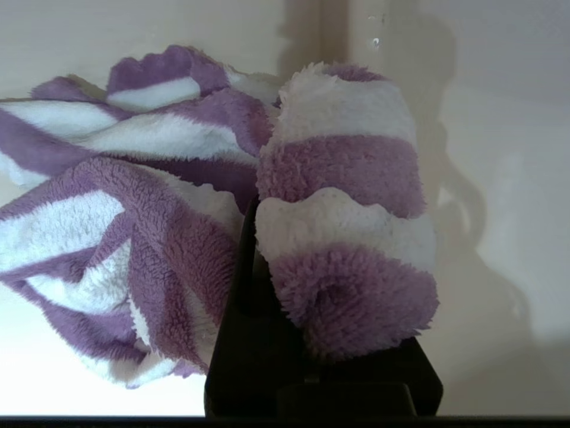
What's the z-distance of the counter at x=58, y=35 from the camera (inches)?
around 8.4 in
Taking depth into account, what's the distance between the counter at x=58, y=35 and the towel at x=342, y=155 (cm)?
around 20.5 cm
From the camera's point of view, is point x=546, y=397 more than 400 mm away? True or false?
false
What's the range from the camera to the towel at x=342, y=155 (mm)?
around 96 mm
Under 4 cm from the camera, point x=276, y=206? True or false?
false
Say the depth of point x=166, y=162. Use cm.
around 18.7 cm
